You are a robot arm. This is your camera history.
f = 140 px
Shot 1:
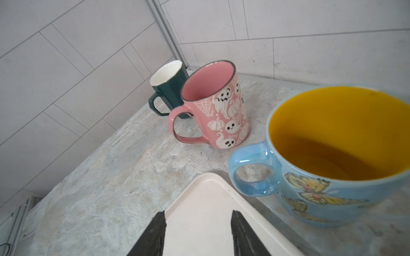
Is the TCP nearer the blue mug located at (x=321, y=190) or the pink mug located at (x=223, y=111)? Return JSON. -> {"answer": "blue mug"}
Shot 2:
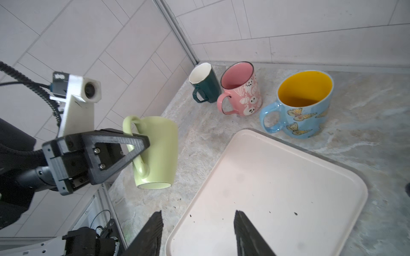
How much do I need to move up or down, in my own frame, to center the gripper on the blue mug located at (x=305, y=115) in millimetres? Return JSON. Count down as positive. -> {"down_mm": -4}
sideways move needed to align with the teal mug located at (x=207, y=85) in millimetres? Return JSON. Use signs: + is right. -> {"right_mm": 36}
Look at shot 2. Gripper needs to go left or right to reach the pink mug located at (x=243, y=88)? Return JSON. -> {"answer": "right"}
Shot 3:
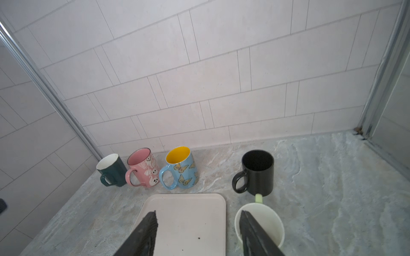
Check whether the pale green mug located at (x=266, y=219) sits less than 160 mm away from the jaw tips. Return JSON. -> {"answer": false}
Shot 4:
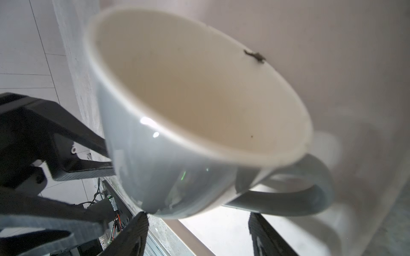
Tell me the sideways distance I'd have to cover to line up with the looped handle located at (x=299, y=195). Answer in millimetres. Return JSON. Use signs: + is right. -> {"right_mm": 61}
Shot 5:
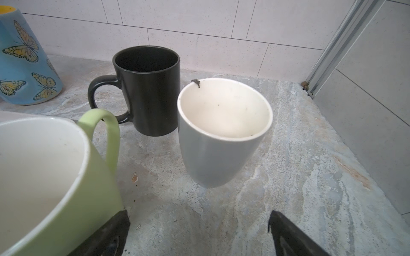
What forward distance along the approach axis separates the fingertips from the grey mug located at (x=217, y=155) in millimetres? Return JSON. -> {"answer_mm": 31}
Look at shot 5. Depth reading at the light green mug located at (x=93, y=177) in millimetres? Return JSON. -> {"answer_mm": 81}
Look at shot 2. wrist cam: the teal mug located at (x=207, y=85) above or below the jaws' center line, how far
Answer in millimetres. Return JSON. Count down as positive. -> {"down_mm": -21}
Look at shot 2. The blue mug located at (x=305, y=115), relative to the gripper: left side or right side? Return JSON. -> {"answer": "right"}
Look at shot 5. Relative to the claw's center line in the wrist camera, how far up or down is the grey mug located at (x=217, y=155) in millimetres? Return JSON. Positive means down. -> {"down_mm": -26}
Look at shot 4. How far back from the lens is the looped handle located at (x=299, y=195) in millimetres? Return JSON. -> {"answer_mm": 84}
